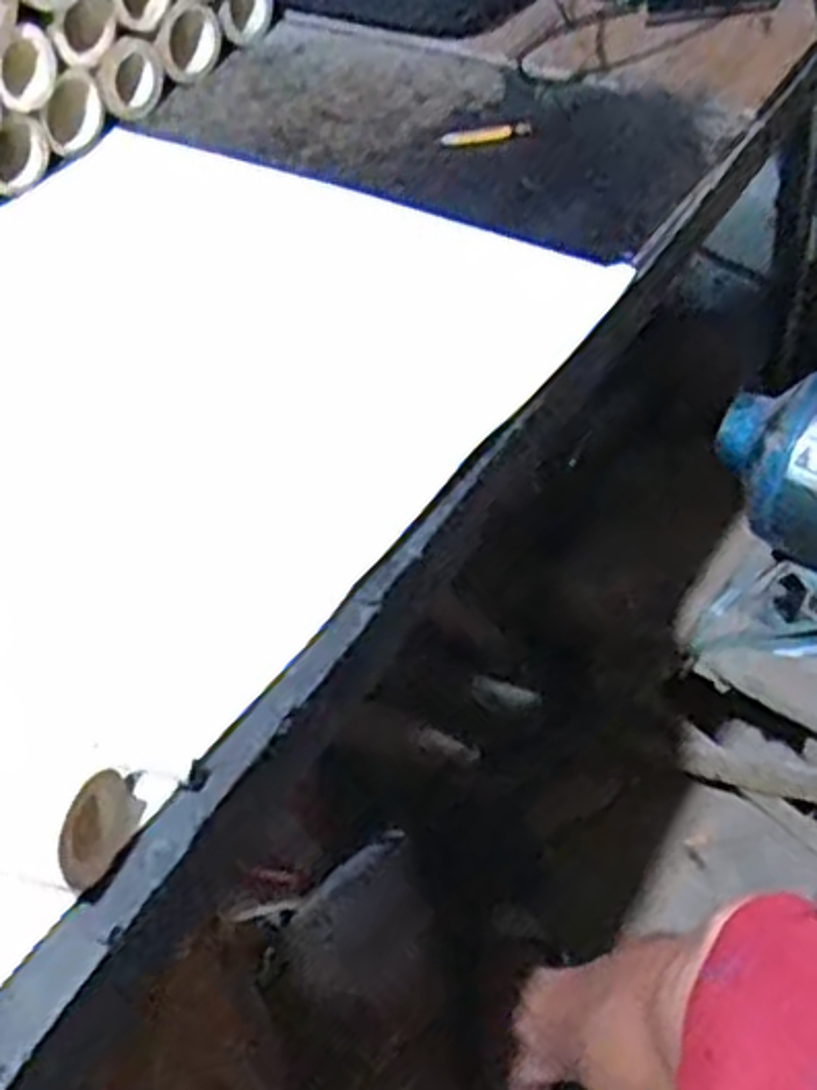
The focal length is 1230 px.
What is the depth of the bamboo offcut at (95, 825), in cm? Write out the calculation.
Edges: (133, 773), (67, 887)
True span ≈ 5.4 cm
Apparent span = √((133 − 67)² + (887 − 773)²) = 132 px
Distance = focal length × true span / apparent span = 1230 × 5.4 / 132 = 50.3 cm
